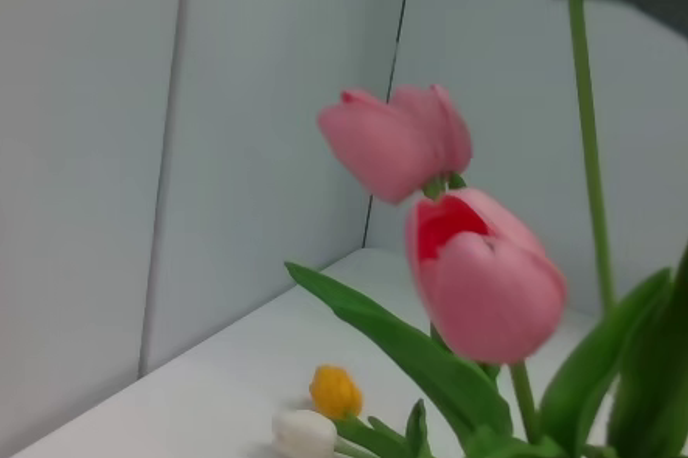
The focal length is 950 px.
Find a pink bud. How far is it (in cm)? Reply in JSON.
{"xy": [491, 289], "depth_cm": 21.6}
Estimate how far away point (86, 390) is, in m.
0.684
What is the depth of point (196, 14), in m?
0.707
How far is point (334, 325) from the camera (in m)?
0.880
